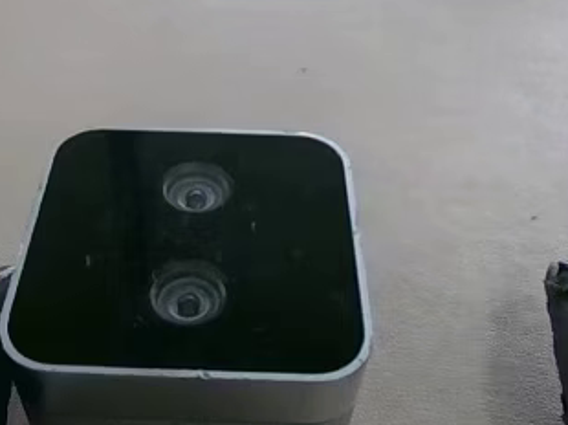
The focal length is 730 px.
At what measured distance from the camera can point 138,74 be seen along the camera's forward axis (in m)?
0.142

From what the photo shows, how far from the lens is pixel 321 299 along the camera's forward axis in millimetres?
85

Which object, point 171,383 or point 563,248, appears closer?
point 171,383

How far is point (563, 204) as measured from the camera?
0.127 meters

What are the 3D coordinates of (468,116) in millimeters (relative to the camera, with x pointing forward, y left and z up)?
(142, -35, 18)

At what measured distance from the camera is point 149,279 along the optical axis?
0.084 m

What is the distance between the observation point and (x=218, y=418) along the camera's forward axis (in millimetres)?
80

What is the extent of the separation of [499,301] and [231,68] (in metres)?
0.069

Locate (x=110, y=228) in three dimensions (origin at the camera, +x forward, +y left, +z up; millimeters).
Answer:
(89, 21, -2)

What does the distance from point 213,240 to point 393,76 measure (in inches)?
2.91

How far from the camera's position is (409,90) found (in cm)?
14.6

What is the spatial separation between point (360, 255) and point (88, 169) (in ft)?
0.122

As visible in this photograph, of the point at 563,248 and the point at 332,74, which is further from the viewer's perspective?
the point at 332,74

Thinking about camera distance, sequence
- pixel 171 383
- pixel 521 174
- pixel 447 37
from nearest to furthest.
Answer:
pixel 171 383, pixel 521 174, pixel 447 37

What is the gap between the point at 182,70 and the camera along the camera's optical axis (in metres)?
0.144

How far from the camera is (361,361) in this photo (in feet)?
0.260

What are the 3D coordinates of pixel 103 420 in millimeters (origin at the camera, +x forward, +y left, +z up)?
(80, 20, -23)

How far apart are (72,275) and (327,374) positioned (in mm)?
31

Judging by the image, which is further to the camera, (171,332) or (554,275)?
(554,275)

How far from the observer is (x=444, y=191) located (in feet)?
0.414

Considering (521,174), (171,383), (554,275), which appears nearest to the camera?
(171,383)

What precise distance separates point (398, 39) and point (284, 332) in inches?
3.77
